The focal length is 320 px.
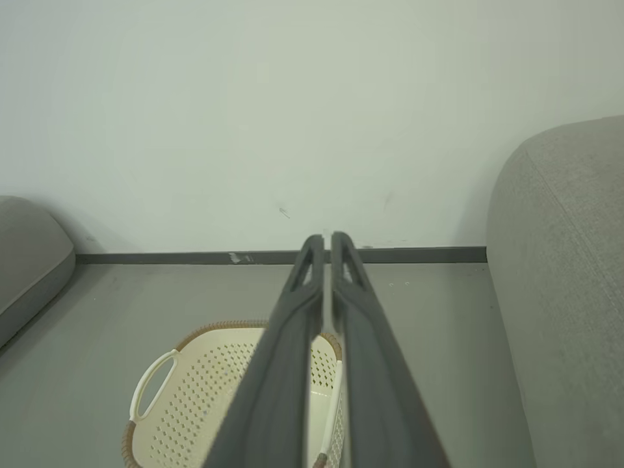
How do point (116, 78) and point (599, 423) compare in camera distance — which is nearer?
point (599, 423)

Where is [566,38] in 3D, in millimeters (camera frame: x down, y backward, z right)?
(-286, -473, 372)

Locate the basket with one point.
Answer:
[188,389]

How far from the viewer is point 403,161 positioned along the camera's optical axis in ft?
1.92

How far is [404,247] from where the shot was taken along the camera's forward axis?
0.66 meters

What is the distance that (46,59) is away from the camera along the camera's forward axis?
0.59 m

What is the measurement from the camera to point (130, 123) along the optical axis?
62.4 centimetres

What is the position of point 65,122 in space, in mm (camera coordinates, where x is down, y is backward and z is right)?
(-223, -643, -490)

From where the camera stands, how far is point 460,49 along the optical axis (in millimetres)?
500

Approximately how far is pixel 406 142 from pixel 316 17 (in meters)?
0.24

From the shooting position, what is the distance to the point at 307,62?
0.54 m

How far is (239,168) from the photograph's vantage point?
631 mm

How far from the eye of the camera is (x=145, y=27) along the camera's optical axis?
21.58 inches

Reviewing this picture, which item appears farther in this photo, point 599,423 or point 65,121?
point 65,121

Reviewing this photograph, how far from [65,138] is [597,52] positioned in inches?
37.17

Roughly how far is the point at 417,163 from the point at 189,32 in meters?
0.44

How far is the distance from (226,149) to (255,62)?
6.26 inches

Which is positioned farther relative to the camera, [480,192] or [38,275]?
[38,275]
